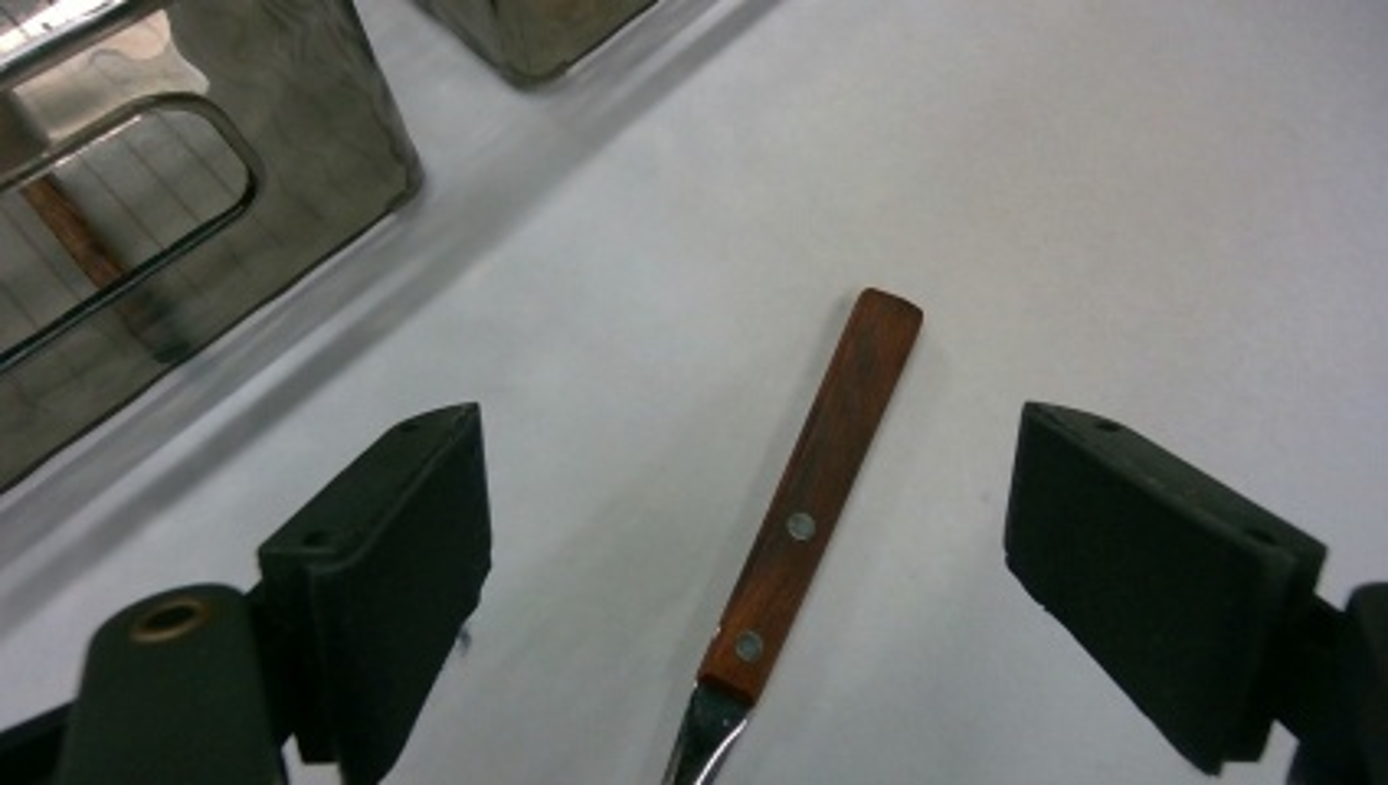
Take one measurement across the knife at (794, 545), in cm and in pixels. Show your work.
Real span ≈ 1.4 cm
Edge pixels: (760, 531), (820, 556)
Span in pixels = √((820 - 760)² + (556 - 531)²) = 65 px
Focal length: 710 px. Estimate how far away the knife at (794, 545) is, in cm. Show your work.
Distance from the camera = focal length · real span / span in pixels = 710 · 1.4 / 65 = 15.3 cm
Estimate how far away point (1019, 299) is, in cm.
18.3
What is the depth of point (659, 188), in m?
0.186
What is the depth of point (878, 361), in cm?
16.7
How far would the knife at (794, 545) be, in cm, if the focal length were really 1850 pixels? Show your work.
Distance from the camera = focal length · real span / span in pixels = 1850 · 1.4 / 65 = 39.8 cm
